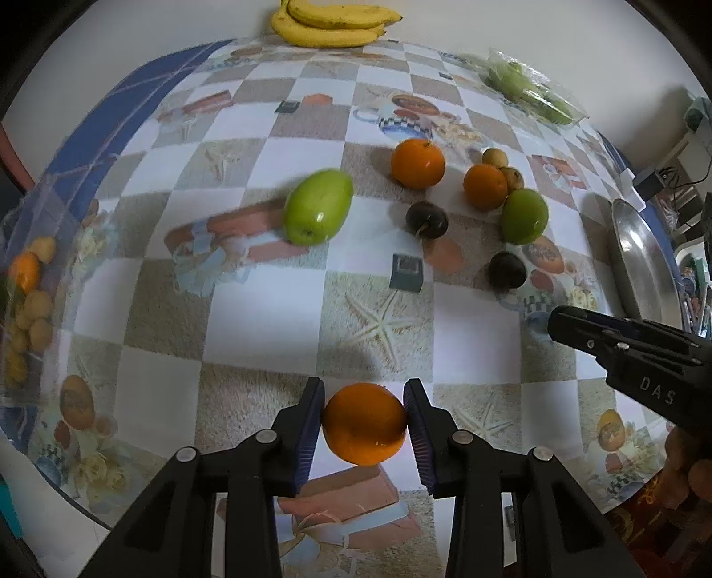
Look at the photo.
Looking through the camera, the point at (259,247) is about 160 mm away.
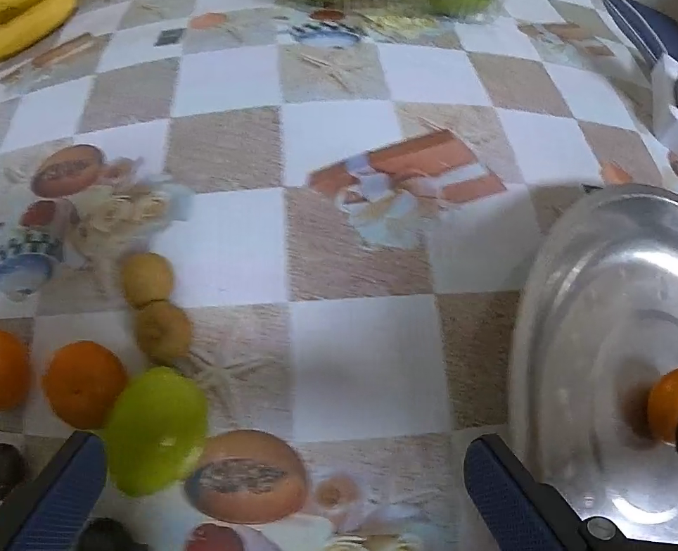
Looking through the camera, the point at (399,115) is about 242 mm away.
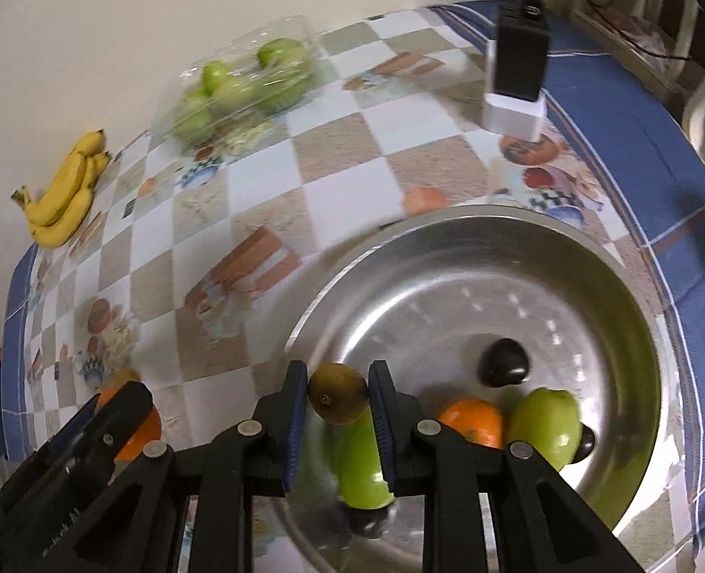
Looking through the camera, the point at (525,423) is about 117 mm away.
